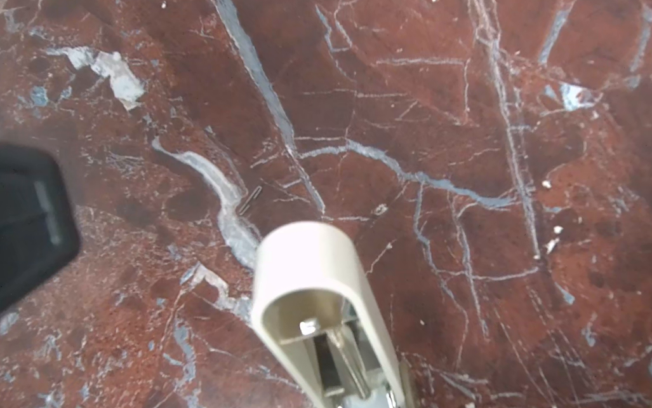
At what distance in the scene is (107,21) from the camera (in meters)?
0.211

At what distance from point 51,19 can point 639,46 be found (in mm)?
248

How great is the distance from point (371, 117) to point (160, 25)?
0.104 meters

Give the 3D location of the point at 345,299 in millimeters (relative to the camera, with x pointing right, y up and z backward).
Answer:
(4, -19, -91)

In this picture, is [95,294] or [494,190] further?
[95,294]

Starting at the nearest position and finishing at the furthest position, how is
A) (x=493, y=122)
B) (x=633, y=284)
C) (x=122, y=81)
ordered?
(x=633, y=284) → (x=493, y=122) → (x=122, y=81)

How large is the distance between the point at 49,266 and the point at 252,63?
5.34 inches

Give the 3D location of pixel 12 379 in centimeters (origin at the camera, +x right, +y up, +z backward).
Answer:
(-11.4, -6.1, -16.9)

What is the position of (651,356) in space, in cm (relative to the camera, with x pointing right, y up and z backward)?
(10.1, -4.4, -11.8)

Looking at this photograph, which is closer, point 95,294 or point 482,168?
point 482,168

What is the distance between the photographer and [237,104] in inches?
7.15

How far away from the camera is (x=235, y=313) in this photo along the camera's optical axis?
0.510ft

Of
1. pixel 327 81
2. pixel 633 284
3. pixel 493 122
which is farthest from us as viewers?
pixel 327 81

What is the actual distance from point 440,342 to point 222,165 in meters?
0.103

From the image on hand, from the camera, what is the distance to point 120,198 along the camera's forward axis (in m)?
0.181

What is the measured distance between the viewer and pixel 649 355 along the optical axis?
11.9 centimetres

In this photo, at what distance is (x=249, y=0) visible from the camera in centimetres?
19.6

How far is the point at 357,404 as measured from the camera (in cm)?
10.6

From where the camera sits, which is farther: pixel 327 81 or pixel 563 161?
pixel 327 81

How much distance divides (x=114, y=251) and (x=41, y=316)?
3.5cm

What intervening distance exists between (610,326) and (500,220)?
0.047 meters

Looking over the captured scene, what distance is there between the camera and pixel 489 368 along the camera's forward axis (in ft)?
0.424

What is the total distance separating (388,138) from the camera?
6.35 inches
